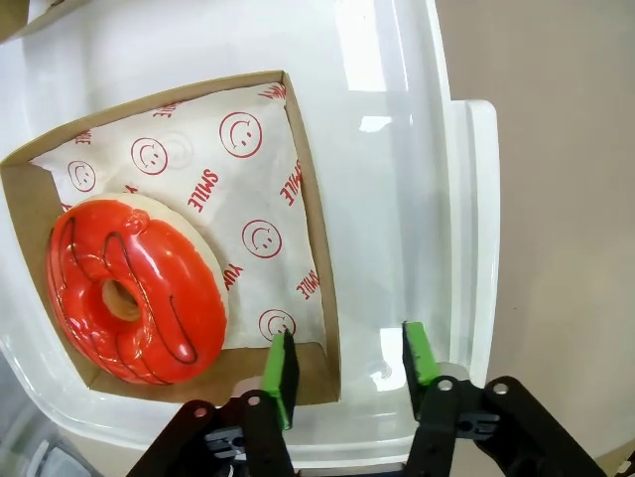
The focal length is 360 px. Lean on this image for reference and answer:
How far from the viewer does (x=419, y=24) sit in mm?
110

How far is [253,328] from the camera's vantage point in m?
0.166

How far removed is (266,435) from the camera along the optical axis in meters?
0.085

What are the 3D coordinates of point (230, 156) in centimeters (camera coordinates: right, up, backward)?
(-3.4, 3.4, -13.7)

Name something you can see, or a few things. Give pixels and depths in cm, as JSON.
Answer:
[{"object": "red donut", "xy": [134, 292], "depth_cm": 12.9}, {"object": "box wall", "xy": [324, 299], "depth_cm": 15.1}]

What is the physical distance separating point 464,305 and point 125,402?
0.213 m

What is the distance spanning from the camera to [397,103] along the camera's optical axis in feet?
0.404

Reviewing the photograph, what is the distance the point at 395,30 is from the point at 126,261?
0.132m

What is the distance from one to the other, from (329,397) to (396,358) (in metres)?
0.038

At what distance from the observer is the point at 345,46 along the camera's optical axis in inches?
4.64

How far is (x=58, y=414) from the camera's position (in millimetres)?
197

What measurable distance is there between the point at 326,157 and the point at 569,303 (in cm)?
15.2

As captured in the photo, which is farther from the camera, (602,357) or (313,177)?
(602,357)

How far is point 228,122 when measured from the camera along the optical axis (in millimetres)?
132

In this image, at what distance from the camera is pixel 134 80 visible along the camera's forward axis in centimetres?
13.0

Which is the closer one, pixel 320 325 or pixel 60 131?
pixel 60 131

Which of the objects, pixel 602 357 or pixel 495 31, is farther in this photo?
pixel 602 357

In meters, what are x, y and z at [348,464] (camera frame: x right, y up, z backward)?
(0.018, -0.126, -0.177)
